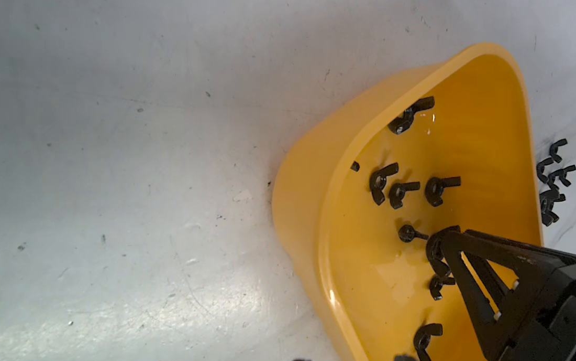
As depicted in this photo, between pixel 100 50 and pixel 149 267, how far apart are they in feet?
0.28

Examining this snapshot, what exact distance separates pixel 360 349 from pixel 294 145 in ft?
0.31

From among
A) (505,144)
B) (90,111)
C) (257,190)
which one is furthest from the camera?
(505,144)

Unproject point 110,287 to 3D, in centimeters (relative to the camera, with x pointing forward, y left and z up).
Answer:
(16.0, 7.2, -4.2)

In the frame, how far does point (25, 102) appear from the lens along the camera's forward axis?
134 mm

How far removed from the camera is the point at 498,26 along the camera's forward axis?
275 mm

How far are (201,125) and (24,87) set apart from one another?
0.06 metres

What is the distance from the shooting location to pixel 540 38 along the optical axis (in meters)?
0.32

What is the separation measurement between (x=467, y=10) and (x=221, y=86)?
202 millimetres

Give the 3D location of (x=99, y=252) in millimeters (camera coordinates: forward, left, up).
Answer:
(155, 74, -27)

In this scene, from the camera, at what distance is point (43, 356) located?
15.3cm

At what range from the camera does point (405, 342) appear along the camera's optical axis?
26.0cm

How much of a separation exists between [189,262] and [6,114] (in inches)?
3.39

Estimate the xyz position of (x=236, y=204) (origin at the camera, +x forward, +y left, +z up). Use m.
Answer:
(0.181, 0.024, -0.011)

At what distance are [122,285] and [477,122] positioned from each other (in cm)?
21.3

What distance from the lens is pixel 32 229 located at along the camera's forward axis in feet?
0.47

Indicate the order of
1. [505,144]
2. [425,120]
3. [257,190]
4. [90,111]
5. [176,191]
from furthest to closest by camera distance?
[425,120] → [505,144] → [257,190] → [176,191] → [90,111]

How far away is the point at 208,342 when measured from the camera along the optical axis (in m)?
0.19

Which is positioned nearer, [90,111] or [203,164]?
[90,111]

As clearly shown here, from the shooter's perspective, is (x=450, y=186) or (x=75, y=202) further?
(x=450, y=186)

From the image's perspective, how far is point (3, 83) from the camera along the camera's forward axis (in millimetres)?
130

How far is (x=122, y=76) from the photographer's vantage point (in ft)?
0.48
